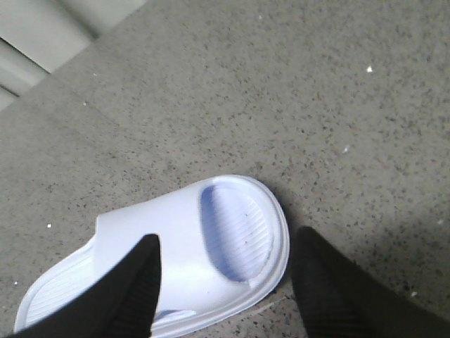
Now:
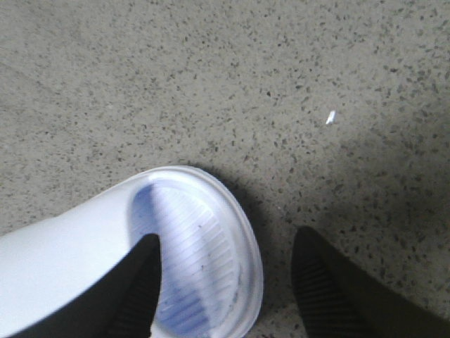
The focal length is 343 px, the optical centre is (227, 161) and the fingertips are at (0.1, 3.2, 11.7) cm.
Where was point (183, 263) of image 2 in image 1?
[232, 240]
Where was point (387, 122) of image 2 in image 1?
[385, 153]
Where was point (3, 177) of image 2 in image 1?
[94, 182]
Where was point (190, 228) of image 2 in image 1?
[239, 216]
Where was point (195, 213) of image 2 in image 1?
[243, 205]
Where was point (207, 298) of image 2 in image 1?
[248, 262]
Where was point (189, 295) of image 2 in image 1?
[235, 262]
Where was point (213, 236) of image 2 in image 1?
[255, 220]
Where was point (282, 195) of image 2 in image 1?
[307, 200]
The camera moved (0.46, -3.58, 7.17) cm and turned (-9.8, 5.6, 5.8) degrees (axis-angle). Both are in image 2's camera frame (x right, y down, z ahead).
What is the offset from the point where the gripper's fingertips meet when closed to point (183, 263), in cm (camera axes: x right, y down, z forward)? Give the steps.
Same point in image 1: (232, 240)
Lens distortion: small
Corrected for the turn = (232, 240) rotated by (9.8, -5.6, -5.8) degrees = (204, 181)
Shift in y = 181 − 263 = -82 px
Pixels from centre = 181 − 161 = 20 px
Depth = (focal length × move down − pixels from centre × move ahead) / shift = (343 × (-3.58) − 20 × 7.17) / (-82) = (-1227.94 − 143.4) / (-82) = -1371.34 / (-82) = 16.7 cm
Right of the camera = (x − centre x) × depth / focal length = (183 − 227) × 16.7 / 343 = -2.1 cm
Down from the camera = (y − centre y) × depth / focal length = (263 − 161) × 16.7 / 343 = 5.0 cm
From the fingertips = (right, down, depth) − fingertips = (-2.1, 5.0, 16.7) − (0.1, 3.2, 11.7) = (-2.2, 1.8, 5.0) cm
Would closing now pinch that exact spot? no
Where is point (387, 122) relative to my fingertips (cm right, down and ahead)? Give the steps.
Same point in image 1: (385, 153)
Lens distortion: small
Corrected for the turn = (385, 153) rotated by (9.8, -5.6, -5.8) degrees = (344, 81)
Shift in x = 344 − 387 = -43 px
Pixels from centre = 344 − 227 = 117 px
Depth = (focal length × move right − pixels from centre × move ahead) / shift = (343 × 0.46 − 117 × 7.17) / (-43) = (157.78 − 838.89) / (-43) = -681.11 / (-43) = 15.8 cm
Right of the camera = (x − centre x) × depth / focal length = (387 − 227) × 15.8 / 343 = 7.4 cm
Down from the camera = (y − centre y) × depth / focal length = (122 − 161) × 15.8 / 343 = -1.8 cm
From the fingertips = (right, down, depth) − fingertips = (7.4, -1.8, 15.8) − (0.1, 3.2, 11.7) = (7.3, -5.0, 4.1) cm
Would closing now pinch that exact spot? no
